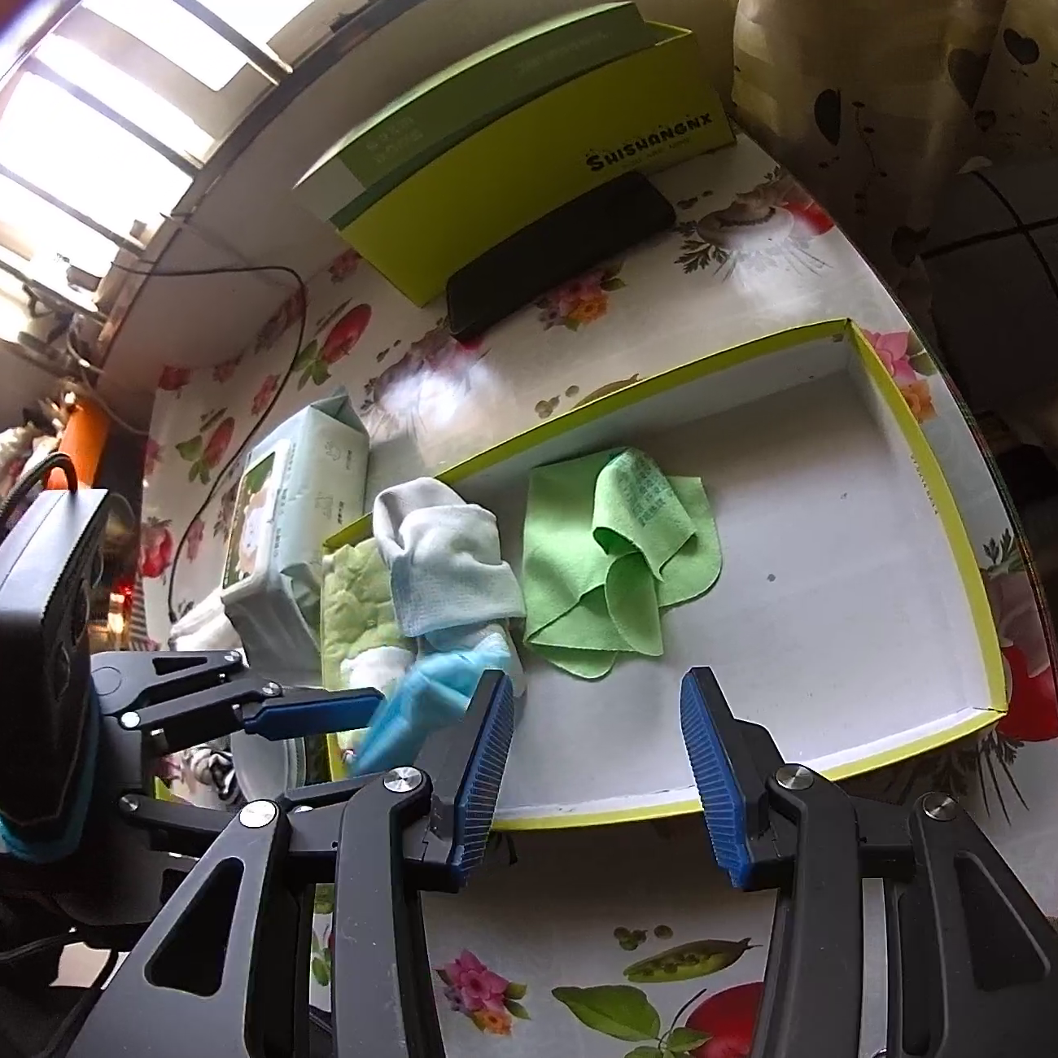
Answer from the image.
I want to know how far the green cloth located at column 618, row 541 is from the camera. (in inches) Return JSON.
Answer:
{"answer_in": 6.7}
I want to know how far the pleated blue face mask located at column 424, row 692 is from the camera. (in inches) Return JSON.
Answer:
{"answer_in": 6.1}
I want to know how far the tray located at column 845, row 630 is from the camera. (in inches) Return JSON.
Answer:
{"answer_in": 6.4}
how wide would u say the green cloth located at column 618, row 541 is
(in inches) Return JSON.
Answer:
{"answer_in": 3.2}
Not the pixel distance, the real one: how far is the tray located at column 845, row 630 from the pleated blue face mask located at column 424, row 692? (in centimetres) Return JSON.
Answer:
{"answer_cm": 14.7}
